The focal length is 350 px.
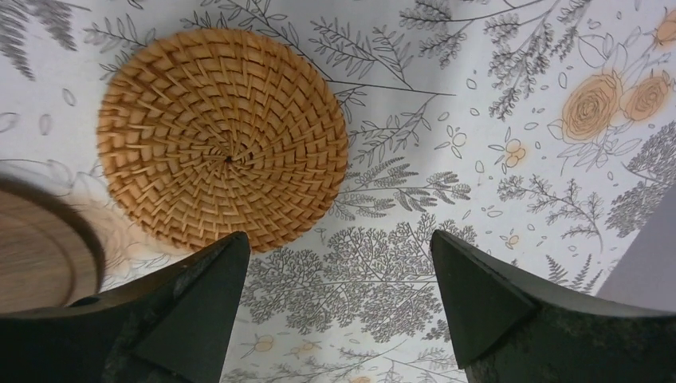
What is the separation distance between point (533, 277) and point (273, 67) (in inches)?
4.72

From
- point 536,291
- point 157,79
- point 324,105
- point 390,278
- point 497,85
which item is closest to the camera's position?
point 536,291

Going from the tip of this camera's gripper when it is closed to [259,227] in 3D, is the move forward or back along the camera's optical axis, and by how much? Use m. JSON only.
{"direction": "forward", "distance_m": 0.025}

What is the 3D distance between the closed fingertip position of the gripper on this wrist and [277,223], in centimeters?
4.2

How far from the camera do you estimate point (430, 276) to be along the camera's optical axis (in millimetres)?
230

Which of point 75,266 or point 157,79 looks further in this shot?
point 75,266

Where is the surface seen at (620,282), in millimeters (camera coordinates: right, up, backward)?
(241, -75, -294)

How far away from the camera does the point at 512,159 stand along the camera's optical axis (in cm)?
20.2

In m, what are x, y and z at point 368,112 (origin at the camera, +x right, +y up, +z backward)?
(0.013, 0.040, -0.167)

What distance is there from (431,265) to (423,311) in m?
0.042

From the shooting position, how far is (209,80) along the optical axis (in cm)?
13.8

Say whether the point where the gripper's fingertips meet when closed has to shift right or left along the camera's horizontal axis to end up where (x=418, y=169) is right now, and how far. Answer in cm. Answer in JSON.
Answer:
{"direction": "right", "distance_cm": 4.3}

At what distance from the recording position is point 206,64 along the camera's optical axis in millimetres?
136

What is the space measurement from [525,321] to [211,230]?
141 millimetres

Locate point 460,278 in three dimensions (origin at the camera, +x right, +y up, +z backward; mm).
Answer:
(39, -28, -114)

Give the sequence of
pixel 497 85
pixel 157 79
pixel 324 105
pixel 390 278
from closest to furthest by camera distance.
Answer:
pixel 157 79 < pixel 324 105 < pixel 497 85 < pixel 390 278

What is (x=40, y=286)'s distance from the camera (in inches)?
6.26

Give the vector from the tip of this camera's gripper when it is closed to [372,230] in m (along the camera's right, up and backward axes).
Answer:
(0.019, -0.002, -0.051)

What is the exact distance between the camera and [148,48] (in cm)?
13.0

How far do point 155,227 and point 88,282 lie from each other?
0.043m

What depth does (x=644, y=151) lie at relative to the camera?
22.7cm

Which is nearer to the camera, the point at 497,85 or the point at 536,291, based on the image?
the point at 536,291

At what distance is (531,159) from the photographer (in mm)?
206

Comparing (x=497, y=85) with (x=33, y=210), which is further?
(x=497, y=85)

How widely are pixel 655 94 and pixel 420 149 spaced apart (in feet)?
0.507

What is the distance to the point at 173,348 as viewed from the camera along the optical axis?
0.277 feet

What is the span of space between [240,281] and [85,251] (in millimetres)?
79
